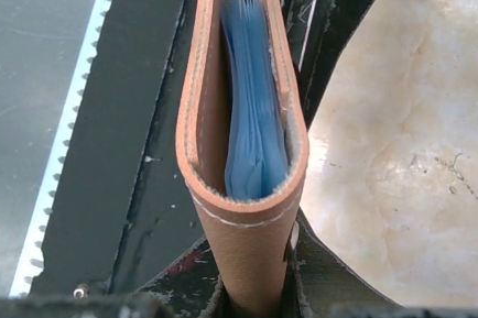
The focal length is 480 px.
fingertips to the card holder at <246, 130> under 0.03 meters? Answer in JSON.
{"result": false}

